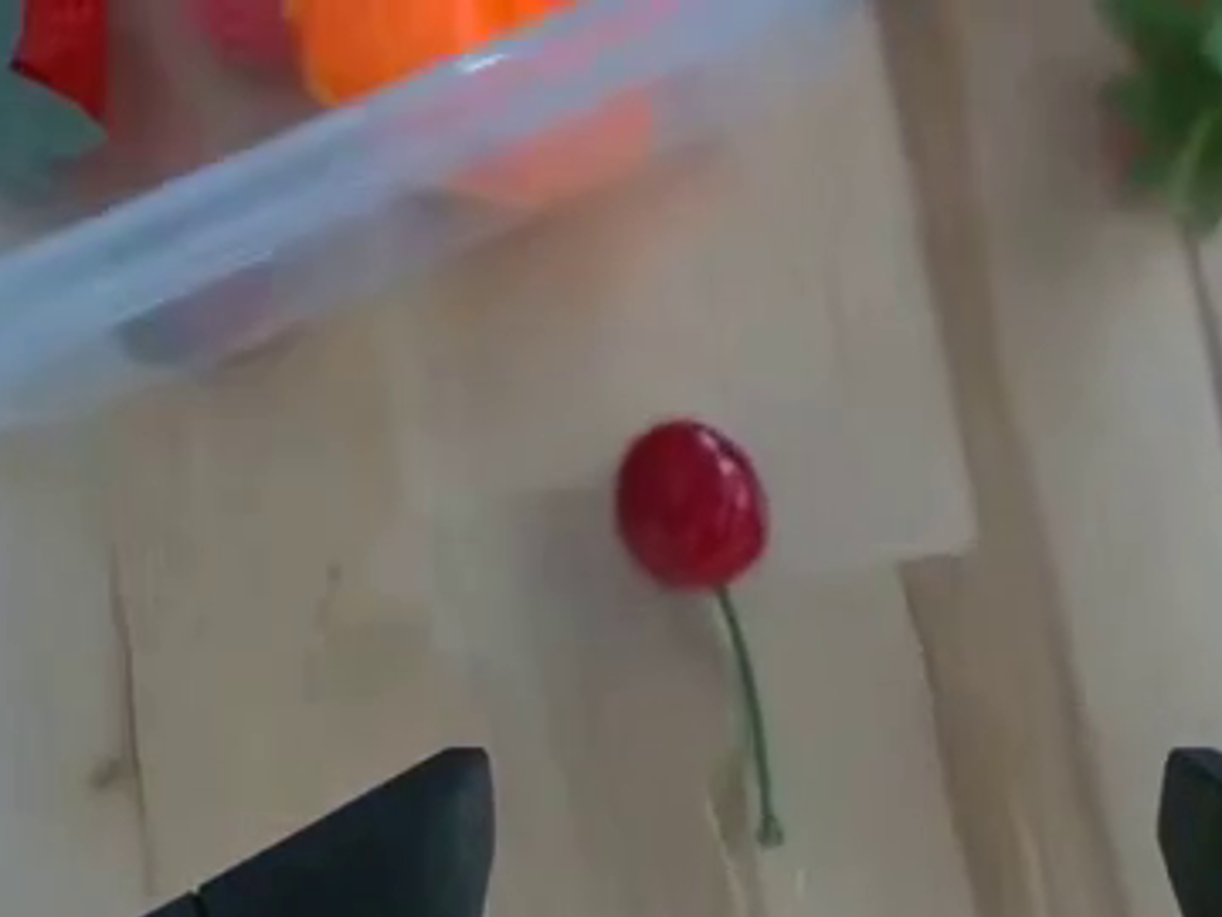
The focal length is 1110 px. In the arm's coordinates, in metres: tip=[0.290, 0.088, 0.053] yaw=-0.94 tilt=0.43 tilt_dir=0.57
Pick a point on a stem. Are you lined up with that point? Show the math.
Stem: pixel (751, 701)
Where the gripper would land: (812, 755)
Gap right in the picture: about -0.009 m
Gap up in the picture: about 0.009 m
Picture right, in the arm's axes = (cos(yaw), sin(yaw)) = (cos(-0.94), sin(-0.94)) = (0.590, -0.808)
Picture up, in the arm's axes = (-sin(yaw), cos(yaw)) = (0.808, 0.590)
Move = gap right * picture right + gap up * picture up = -0.009 * (0.590, -0.808) + 0.009 * (0.808, 0.590) = (0.002, 0.013) m
New position = tip + move = (0.290, 0.088) + (0.002, 0.013) = (0.292, 0.101) m
Length of the move = sqrt(0.002^2 + 0.013^2) = 0.013 m
Lined up (within 0.02 m)? 0.013 < 0.02, so yes
